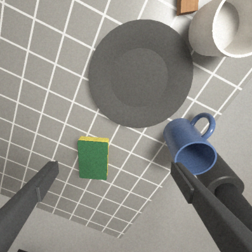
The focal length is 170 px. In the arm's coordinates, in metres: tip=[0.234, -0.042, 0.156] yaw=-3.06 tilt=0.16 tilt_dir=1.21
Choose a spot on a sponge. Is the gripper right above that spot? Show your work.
Sponge: at (93, 157)
Where the gripper would land: (122, 96)
Error right in the picture ≈ -0.066 m
Error up in the picture ≈ -0.142 m
Picture right, in the arm's axes = (cos(yaw), sin(yaw)) = (cos(-3.06), sin(-3.06)) = (-0.997, -0.082)
Picture up, in the arm's axes = (-sin(yaw), cos(yaw)) = (0.082, -0.997)
Move = error right × picture right + error up × picture up = -0.066 × (-0.997, -0.082) + (-0.142) × (0.082, -0.997) = (0.054, 0.147) m
Goal = tip + move = (0.234, -0.042) + (0.054, 0.147) = (0.288, 0.105) m
Length of the move = √(0.054² + 0.147²) = 0.157 m
Lined up (within 0.02 m)? 0.157 ≥ 0.02, so no
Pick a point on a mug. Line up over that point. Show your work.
Mug: at (187, 135)
Where the gripper would land: (122, 96)
Error right in the picture ≈ 0.118 m
Error up in the picture ≈ -0.049 m
Picture right, in the arm's axes = (cos(yaw), sin(yaw)) = (cos(-3.06), sin(-3.06)) = (-0.997, -0.082)
Picture up, in the arm's axes = (-sin(yaw), cos(yaw)) = (0.082, -0.997)
Move = error right × picture right + error up × picture up = 0.118 × (-0.997, -0.082) + (-0.049) × (0.082, -0.997) = (-0.122, 0.039) m
Goal = tip + move = (0.234, -0.042) + (-0.122, 0.039) = (0.112, -0.003) m
Length of the move = √((-0.122)² + 0.039²) = 0.128 m
Lined up already (within 0.02 m)? 0.128 ≥ 0.02, so no
